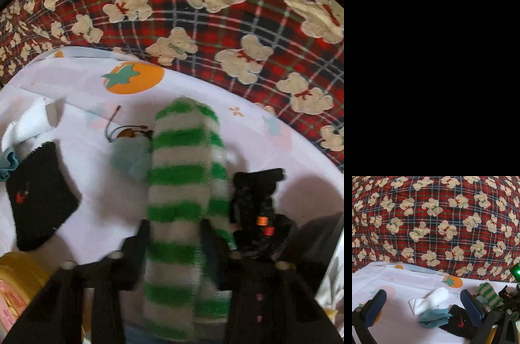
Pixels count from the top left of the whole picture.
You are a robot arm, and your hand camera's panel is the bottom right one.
The camera is separated from the teal cloth at x=434, y=317 by 158mm.
Weighing the spot at pixel x=428, y=335 against the white rag at x=433, y=299 for camera distance, the nearer is the spot at pixel x=428, y=335.
Relative to the camera, the spot at pixel x=436, y=195 sits at a depth of 265mm.
The range from the camera to the spot at pixel x=392, y=315 is 161mm.
